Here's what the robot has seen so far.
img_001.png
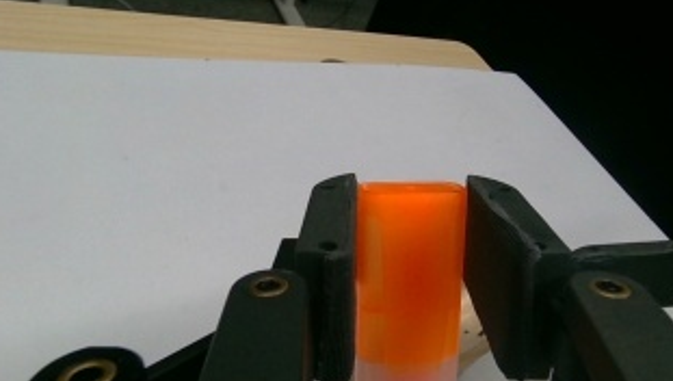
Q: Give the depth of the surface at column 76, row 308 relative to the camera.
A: 24.5 centimeters
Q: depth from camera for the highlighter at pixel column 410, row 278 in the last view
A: 9.6 centimeters
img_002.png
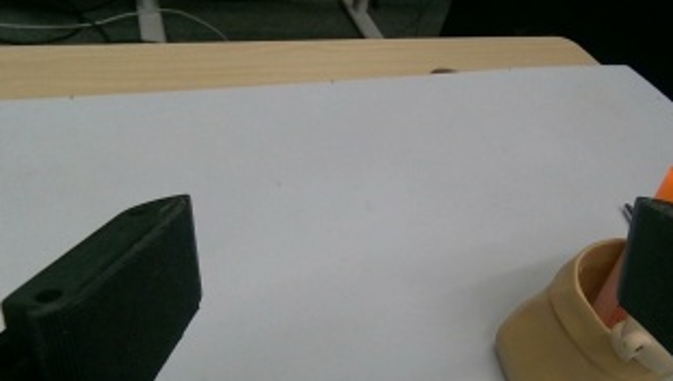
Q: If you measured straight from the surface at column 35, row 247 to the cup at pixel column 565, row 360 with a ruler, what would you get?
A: 28.2 centimeters
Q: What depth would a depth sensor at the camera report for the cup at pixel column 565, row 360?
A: 21.2 centimeters
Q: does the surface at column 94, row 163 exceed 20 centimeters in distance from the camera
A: Yes
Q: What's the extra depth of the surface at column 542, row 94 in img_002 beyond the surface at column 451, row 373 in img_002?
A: 21.8 centimeters
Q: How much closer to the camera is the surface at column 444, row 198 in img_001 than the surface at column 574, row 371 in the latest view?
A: 11.6 centimeters
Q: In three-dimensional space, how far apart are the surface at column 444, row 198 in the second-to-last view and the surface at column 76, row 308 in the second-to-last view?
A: 22.2 centimeters
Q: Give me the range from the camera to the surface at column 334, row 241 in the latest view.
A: 30.3 centimeters
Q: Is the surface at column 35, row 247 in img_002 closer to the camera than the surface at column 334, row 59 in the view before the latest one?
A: Yes
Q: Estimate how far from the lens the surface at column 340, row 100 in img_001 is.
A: 43.3 centimeters
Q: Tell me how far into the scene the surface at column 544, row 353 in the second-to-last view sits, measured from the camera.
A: 7.6 centimeters
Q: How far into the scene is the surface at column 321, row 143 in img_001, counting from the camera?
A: 38.6 centimeters
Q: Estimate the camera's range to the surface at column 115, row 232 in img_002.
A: 7.8 centimeters
